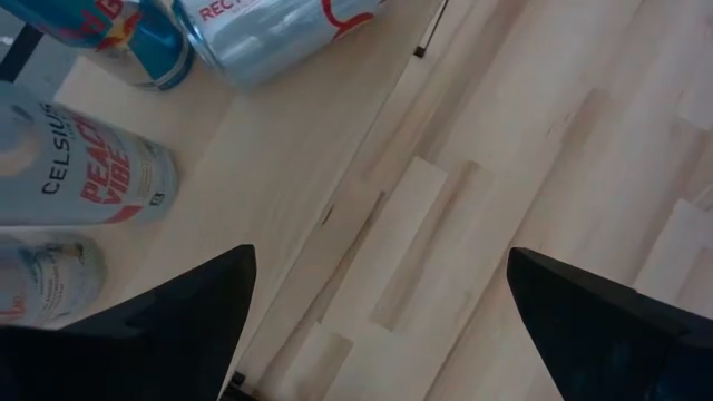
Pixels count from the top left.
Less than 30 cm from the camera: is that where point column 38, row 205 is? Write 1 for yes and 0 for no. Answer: 1
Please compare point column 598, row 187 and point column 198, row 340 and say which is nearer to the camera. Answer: point column 198, row 340
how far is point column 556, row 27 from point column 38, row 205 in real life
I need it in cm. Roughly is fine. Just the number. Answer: 47
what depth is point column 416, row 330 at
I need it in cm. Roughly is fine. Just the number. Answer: 38
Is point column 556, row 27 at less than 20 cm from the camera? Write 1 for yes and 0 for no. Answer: 0
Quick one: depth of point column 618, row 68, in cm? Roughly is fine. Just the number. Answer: 40
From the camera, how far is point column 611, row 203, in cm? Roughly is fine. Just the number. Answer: 39
